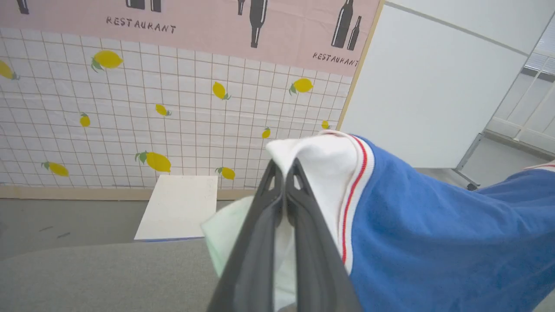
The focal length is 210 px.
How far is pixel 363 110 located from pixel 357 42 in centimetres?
44.0

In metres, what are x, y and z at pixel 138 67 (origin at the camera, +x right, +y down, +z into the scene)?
(-0.398, -0.230, 0.599)

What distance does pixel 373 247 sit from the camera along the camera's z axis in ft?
0.480

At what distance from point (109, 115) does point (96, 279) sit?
0.530m

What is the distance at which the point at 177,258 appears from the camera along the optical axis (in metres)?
0.348

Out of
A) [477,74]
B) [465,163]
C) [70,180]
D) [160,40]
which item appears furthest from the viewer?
[465,163]

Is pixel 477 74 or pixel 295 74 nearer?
pixel 295 74

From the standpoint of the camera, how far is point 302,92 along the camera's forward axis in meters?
0.750

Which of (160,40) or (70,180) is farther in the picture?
(70,180)

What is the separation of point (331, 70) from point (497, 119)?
4.457ft

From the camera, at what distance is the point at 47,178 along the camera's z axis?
71.4 cm

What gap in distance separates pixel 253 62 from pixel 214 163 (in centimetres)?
40.5

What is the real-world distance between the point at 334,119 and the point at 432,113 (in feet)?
2.480

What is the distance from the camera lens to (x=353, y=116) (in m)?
1.080

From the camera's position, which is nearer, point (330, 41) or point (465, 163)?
point (330, 41)

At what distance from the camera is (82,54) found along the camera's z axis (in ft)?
1.807

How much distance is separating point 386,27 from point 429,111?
1.902 feet

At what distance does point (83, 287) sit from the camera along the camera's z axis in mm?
283

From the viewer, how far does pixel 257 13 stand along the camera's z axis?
59.5cm

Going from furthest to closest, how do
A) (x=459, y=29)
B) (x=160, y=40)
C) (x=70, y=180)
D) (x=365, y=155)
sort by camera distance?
(x=459, y=29), (x=70, y=180), (x=160, y=40), (x=365, y=155)

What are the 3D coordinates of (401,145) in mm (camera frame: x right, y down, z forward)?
(759, -10, 1269)

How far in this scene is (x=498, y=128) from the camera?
128.6 centimetres

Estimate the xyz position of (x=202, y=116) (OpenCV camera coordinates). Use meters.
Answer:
(-0.252, -0.105, 0.718)
